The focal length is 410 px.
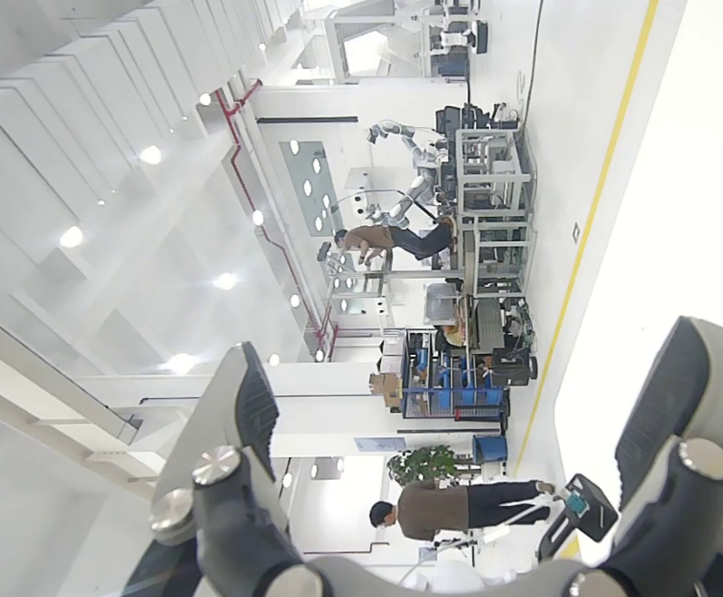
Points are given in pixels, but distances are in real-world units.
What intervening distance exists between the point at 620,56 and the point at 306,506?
23.312ft

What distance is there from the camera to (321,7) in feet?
20.25

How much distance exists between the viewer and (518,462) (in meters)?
4.75

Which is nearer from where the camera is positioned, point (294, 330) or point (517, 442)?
point (517, 442)

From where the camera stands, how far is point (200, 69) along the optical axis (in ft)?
13.41

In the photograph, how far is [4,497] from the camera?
4.10 m

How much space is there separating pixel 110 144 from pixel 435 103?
4091mm

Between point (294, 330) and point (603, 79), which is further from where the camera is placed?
point (294, 330)

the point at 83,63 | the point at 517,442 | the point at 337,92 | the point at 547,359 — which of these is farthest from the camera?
the point at 337,92

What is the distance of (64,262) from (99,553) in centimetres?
312.9

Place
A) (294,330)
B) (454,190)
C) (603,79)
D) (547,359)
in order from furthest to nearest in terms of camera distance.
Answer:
(294,330) → (454,190) → (547,359) → (603,79)

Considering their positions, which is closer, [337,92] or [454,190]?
[454,190]

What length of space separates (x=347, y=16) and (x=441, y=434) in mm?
6041

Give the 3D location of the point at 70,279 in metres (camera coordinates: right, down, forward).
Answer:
(-2.248, -0.128, 3.879)

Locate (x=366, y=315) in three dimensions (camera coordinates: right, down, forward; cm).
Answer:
(17.6, 29.7, 683.5)

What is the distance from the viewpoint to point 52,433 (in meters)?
4.16

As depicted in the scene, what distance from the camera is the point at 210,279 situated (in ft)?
17.84

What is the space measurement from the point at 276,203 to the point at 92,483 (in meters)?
3.91

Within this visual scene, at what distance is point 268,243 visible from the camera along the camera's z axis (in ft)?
21.20

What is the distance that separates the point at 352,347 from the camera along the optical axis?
7.04m

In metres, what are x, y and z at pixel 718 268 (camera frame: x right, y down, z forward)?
(0.337, -0.030, 0.318)

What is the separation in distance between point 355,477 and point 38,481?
3.80 meters

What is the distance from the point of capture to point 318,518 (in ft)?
21.94
